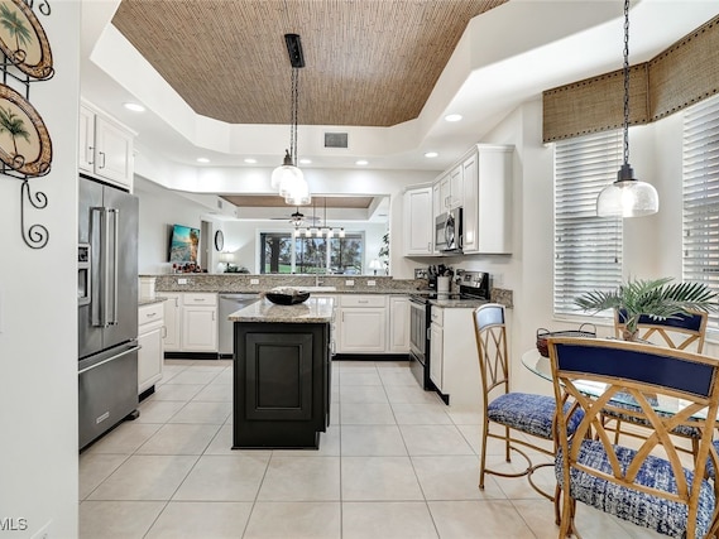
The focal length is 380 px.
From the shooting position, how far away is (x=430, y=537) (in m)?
1.75

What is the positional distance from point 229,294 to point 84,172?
2.60m

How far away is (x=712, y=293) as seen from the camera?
7.62ft

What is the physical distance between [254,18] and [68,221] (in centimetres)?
209

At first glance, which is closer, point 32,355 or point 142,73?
point 32,355

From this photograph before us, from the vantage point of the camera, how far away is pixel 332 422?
2999mm

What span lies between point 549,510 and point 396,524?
2.68 ft

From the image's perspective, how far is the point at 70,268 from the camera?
1.23 metres

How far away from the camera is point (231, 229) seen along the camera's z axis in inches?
385

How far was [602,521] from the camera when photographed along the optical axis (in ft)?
6.28

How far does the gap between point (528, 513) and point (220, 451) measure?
6.09 ft

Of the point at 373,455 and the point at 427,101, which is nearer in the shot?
the point at 373,455

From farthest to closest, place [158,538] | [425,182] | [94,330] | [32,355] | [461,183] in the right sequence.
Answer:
[425,182]
[461,183]
[94,330]
[158,538]
[32,355]

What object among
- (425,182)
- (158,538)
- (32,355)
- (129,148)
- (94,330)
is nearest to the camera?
(32,355)

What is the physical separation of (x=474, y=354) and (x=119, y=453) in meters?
2.79

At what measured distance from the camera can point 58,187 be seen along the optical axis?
1173mm

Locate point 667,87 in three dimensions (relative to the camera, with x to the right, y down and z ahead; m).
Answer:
(2.02, -1.20, 2.56)

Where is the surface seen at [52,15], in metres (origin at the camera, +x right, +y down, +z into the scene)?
(-0.97, -0.80, 1.15)

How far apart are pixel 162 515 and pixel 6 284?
1444mm

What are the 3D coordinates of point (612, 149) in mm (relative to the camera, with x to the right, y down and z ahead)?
(1870, -890, 2876)

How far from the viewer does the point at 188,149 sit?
429 centimetres

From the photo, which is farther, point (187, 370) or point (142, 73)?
point (187, 370)

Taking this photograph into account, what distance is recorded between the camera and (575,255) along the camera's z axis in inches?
119
